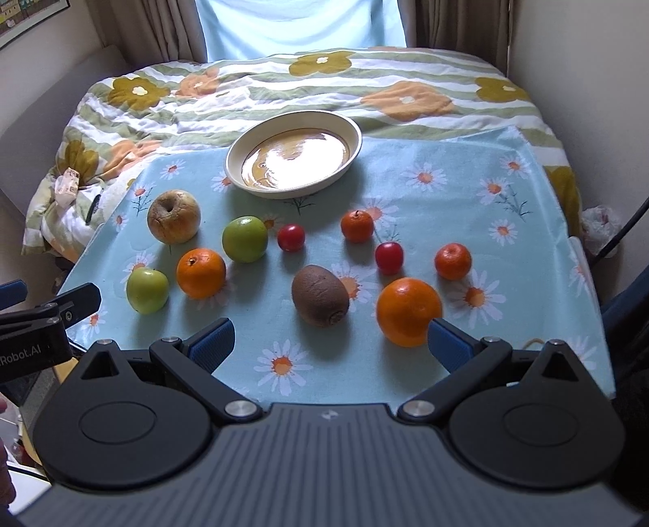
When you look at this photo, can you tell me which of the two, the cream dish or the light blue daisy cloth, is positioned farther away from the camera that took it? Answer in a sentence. I think the cream dish.
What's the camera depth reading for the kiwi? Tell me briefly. 0.273 m or so.
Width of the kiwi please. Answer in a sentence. I'd say 0.051 m.
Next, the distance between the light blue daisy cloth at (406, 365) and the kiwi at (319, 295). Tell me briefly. 0.103 m or so.
